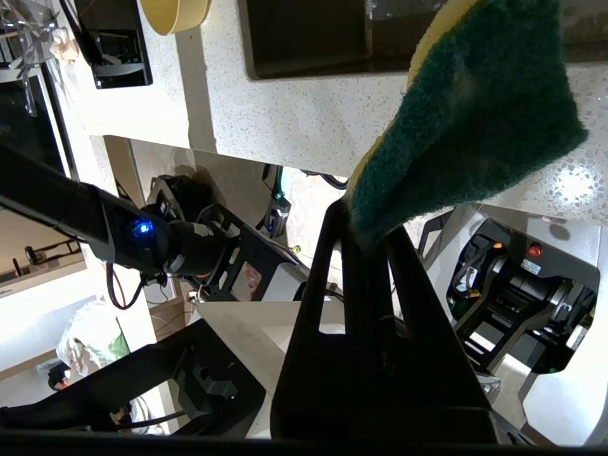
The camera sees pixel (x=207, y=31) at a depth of 0.54 m.
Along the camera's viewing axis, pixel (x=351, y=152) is 0.41 m out.
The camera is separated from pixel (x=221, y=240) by 0.68 m.
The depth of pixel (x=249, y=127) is 0.53 m.
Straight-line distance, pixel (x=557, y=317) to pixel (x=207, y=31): 1.00 m.
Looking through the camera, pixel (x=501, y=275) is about 1.01 m away.
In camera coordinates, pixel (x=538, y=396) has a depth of 0.98 m.
